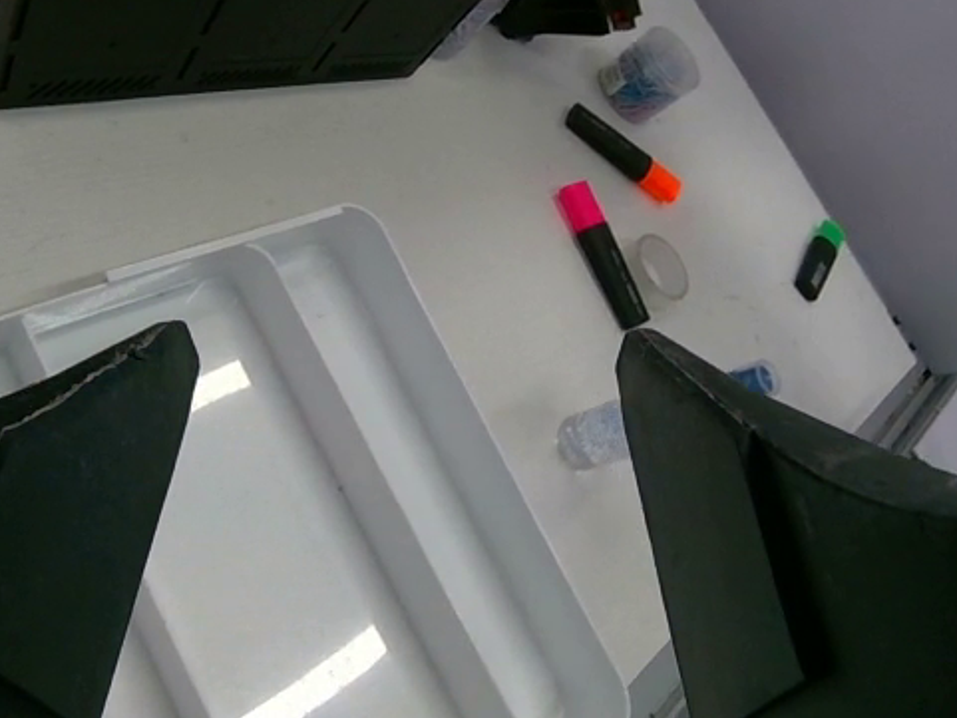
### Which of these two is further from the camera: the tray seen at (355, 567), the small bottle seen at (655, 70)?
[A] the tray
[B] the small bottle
[B] the small bottle

